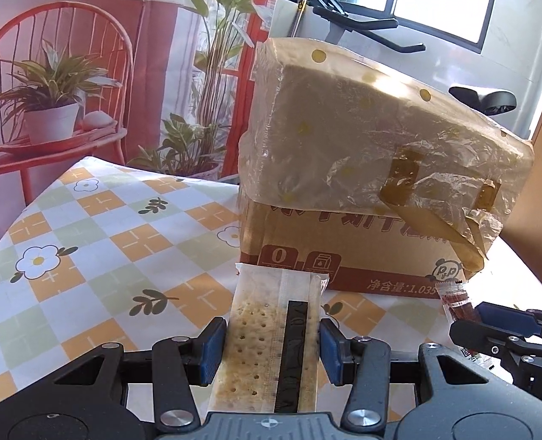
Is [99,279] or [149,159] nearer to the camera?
[99,279]

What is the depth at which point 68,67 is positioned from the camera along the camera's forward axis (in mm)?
541

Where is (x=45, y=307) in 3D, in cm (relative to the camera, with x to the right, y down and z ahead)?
(-20.7, 7.5, 22.9)

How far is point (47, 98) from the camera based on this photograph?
538 millimetres

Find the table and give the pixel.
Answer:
(106, 252)

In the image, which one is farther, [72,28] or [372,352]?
[72,28]

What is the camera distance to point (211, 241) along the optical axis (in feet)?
1.205

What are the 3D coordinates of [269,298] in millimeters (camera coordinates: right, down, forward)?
(-1, 38, 150)

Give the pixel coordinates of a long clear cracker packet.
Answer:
(272, 336)

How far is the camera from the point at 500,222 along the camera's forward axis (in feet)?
0.960

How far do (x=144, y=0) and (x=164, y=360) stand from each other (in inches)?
32.18

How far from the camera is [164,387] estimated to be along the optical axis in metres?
0.067

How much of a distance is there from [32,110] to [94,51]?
0.628 feet

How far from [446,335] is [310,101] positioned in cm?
28.9

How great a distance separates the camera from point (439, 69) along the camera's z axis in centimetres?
106.5

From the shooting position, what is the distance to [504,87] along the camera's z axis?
90.9 cm

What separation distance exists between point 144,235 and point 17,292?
0.162m

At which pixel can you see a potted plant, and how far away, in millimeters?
(51, 107), 558 millimeters

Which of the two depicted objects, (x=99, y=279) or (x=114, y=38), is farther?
(x=114, y=38)

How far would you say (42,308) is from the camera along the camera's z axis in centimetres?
22.7
